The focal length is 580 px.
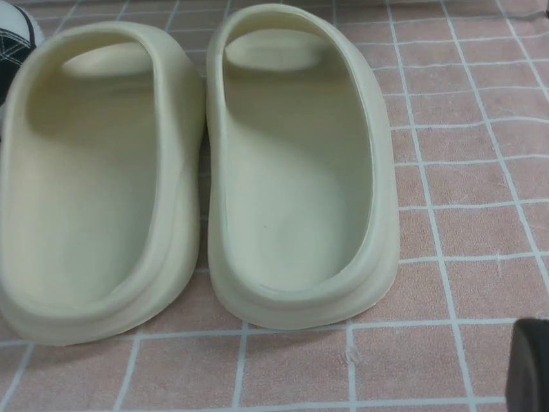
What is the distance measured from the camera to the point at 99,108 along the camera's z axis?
392 mm

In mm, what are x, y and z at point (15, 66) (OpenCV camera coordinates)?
(-171, -92, 416)

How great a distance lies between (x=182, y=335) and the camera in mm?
285

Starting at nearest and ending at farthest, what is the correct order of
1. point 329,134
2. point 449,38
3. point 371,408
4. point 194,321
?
point 371,408
point 194,321
point 329,134
point 449,38

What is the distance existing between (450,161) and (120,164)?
0.653ft

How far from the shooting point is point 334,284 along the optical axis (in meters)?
0.26

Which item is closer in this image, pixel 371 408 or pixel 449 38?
pixel 371 408

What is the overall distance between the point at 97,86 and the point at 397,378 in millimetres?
266

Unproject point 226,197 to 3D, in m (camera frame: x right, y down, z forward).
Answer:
(-0.024, -0.004, 0.300)

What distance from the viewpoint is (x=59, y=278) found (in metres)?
0.29

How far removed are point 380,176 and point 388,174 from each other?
0.053 ft

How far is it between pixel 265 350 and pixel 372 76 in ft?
0.64

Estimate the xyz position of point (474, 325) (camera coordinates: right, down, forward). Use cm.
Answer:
(9.4, 5.6, 26.7)

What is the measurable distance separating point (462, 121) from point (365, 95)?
9.8 centimetres

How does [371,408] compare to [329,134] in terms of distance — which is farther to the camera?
[329,134]

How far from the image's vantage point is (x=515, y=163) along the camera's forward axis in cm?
34.8

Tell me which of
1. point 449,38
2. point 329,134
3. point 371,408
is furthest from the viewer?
point 449,38

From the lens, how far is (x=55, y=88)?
36.7cm

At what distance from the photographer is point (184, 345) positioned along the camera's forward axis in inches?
11.05

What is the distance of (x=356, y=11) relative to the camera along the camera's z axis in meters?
0.52

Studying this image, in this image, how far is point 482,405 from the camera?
0.24 m

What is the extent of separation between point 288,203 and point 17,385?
0.504ft

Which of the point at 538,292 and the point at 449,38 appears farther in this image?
the point at 449,38
